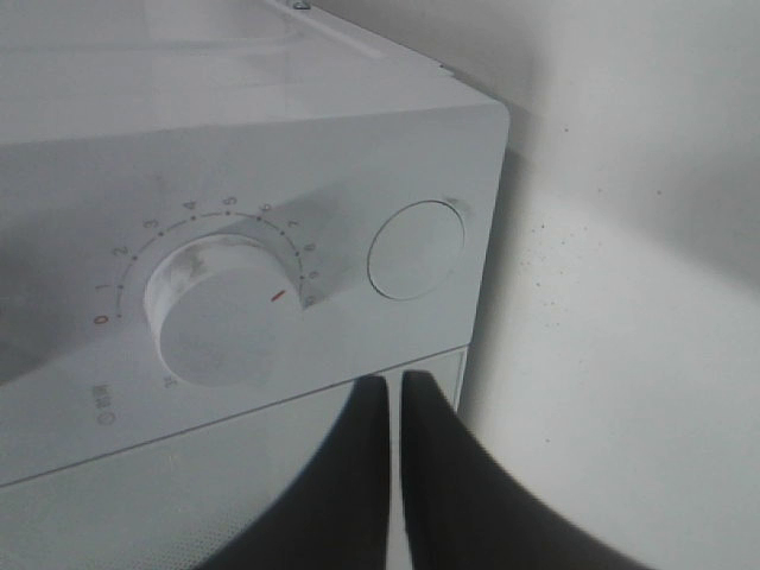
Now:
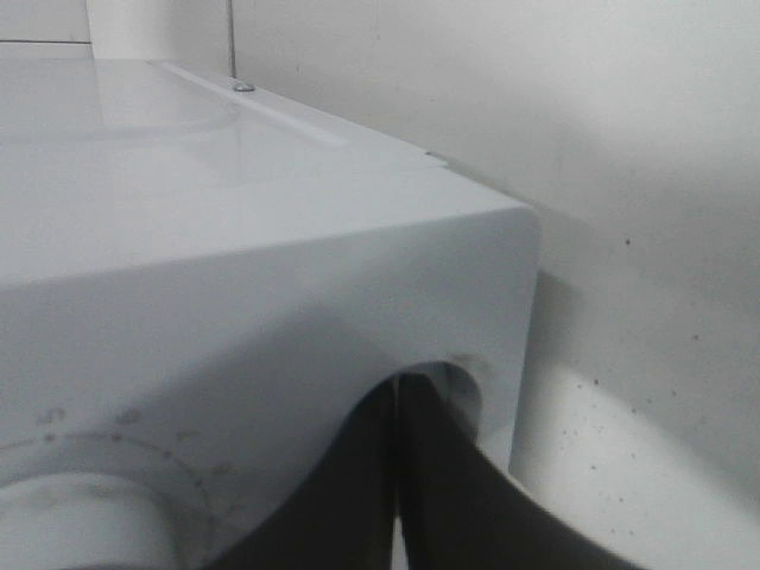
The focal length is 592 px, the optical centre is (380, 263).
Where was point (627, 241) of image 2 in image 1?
[566, 129]
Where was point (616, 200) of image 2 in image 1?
[561, 101]
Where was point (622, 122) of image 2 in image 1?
[568, 47]
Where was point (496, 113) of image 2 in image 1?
[489, 34]
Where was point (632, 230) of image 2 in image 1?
[569, 122]
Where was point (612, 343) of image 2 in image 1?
[552, 199]
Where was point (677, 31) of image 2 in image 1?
out of view
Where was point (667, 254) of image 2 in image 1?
[587, 137]
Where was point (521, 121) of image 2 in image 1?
[506, 42]
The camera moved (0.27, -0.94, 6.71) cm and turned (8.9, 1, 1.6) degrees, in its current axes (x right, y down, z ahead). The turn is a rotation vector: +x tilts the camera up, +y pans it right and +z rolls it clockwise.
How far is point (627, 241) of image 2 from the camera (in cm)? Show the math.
In image 1: (566, 129)
Lens distortion: small
Corrected for the turn = (566, 129) rotated by (-8.9, -1, -1.6) degrees = (548, 219)
Parallax in x = 548 − 627 = -79 px
Pixels from centre = 548 − 380 = 168 px
Depth = (focal length × move right − pixels from centre × move ahead) / parallax = (592 × 0.27 − 168 × 6.71) / (-79) = (159.84 − 1127.28) / (-79) = -967.44 / (-79) = 12.2 cm
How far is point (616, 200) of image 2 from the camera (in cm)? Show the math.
In image 1: (561, 101)
Lens distortion: small
Corrected for the turn = (561, 101) rotated by (-8.9, -1, -1.6) degrees = (541, 192)
Parallax in x = 541 − 616 = -75 px
Pixels from centre = 541 − 380 = 161 px
Depth = (focal length × move right − pixels from centre × move ahead) / parallax = (592 × 0.27 − 161 × 6.71) / (-75) = (159.84 − 1080.31) / (-75) = -920.47 / (-75) = 12.3 cm
